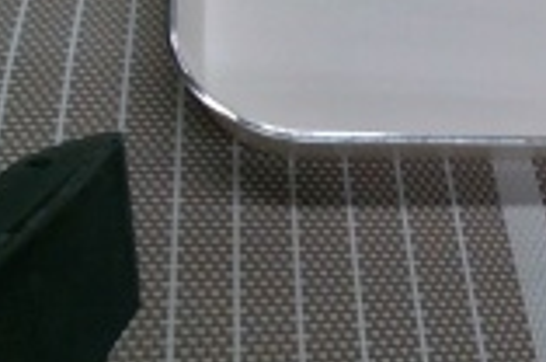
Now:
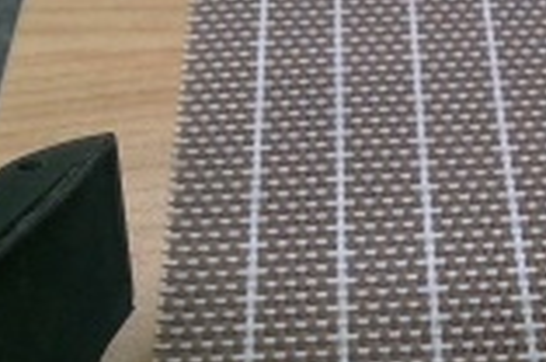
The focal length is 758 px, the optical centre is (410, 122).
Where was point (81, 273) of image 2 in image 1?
on the gripper
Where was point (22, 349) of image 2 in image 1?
on the gripper
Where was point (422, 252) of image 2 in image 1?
out of view
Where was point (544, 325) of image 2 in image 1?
out of view
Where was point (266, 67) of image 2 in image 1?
out of view
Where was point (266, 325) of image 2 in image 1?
out of view
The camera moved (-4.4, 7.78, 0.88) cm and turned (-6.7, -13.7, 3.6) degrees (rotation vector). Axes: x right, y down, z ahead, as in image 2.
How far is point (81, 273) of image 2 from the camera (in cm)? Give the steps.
Same point in image 1: it moves with the camera, so can't triangulate
Depth by eye ≈ 7.8 cm
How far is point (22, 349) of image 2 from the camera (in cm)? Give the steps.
Same point in image 1: it moves with the camera, so can't triangulate
Depth by eye ≈ 6.7 cm
